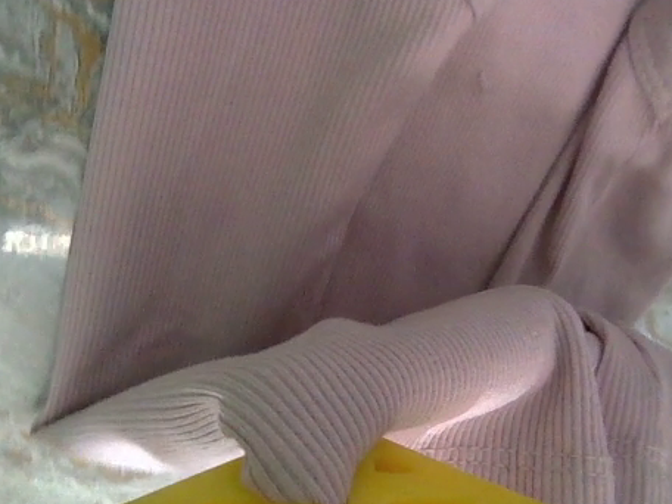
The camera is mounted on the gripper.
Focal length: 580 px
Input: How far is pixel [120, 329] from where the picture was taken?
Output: ~15.3 centimetres.
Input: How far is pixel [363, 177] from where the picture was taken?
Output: ~15.3 centimetres.
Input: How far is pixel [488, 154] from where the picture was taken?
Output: ~16.7 centimetres.
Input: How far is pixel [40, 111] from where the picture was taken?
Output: ~12.4 centimetres.
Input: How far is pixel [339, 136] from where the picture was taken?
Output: ~14.2 centimetres.
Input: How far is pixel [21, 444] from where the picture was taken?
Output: ~17.2 centimetres.
